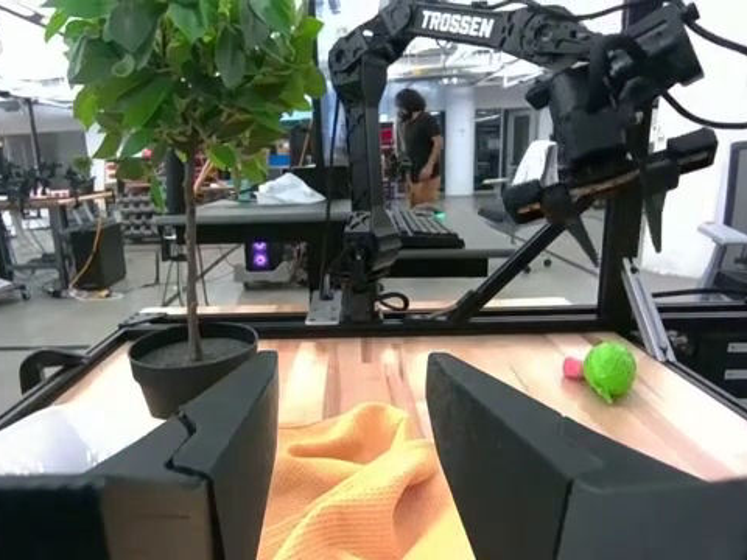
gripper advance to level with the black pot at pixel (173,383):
30cm.
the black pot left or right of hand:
Left.
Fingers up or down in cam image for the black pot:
Down.
